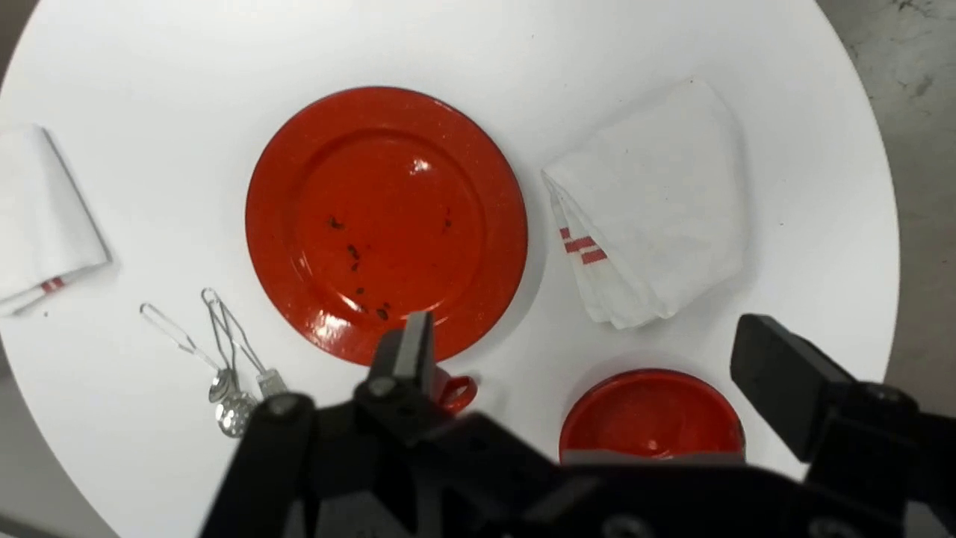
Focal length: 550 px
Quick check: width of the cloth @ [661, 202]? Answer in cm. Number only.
16.9
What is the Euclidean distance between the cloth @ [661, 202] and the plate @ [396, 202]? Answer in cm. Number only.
24.1
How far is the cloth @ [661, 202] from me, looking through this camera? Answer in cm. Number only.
49.2
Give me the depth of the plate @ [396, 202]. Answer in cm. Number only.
51.1
